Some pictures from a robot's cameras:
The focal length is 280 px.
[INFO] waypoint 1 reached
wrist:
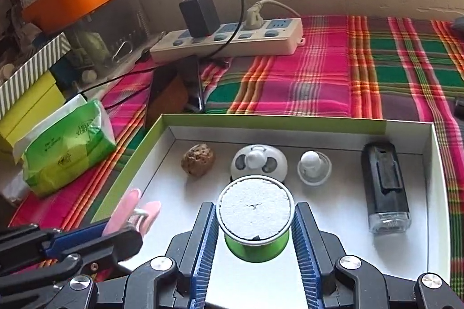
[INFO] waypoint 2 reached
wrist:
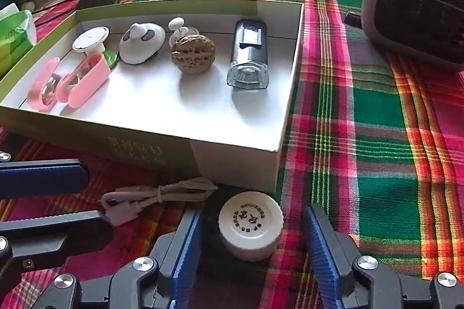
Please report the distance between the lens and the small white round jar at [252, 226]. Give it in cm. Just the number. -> 10.9
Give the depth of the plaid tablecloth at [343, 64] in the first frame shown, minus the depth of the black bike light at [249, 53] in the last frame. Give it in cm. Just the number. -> 14.0
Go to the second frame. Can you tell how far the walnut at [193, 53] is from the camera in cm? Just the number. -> 18.0
